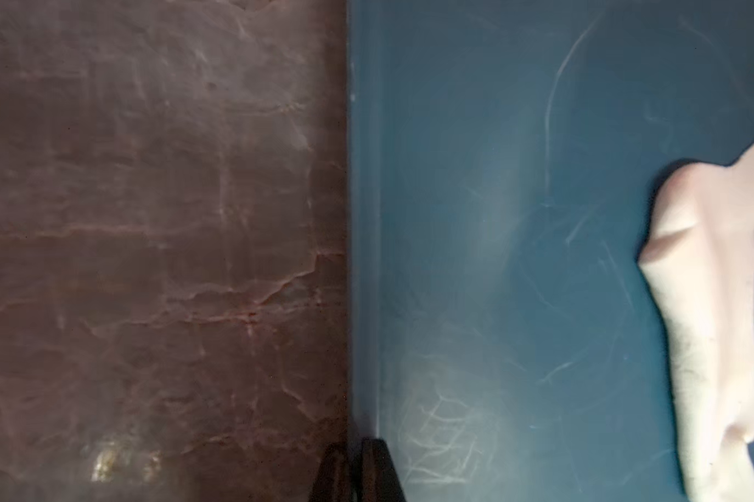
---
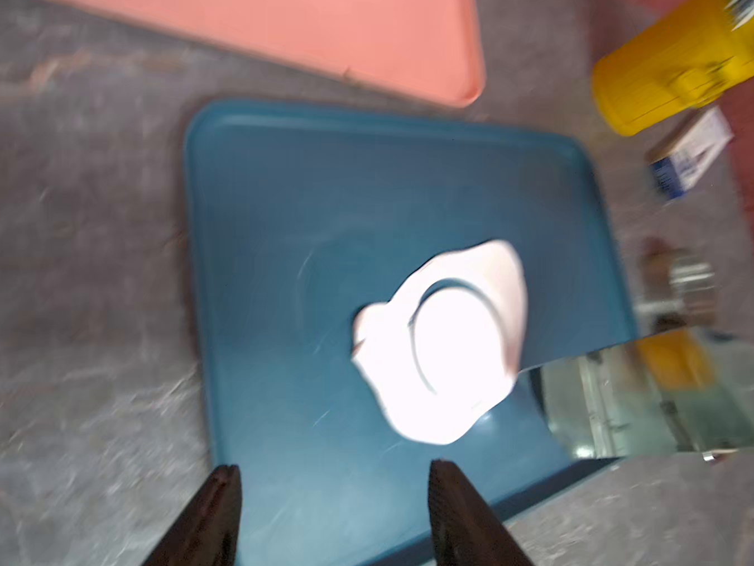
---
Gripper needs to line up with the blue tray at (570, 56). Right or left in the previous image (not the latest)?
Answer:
right
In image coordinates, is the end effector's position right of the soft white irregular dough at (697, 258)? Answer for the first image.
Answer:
no
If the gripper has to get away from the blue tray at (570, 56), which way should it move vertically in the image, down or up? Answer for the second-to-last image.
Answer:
down
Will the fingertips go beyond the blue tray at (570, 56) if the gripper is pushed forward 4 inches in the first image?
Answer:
yes
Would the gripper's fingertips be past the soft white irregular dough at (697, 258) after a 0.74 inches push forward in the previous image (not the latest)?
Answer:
no
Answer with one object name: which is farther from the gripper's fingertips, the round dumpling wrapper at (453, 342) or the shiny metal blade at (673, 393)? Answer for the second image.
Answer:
shiny metal blade
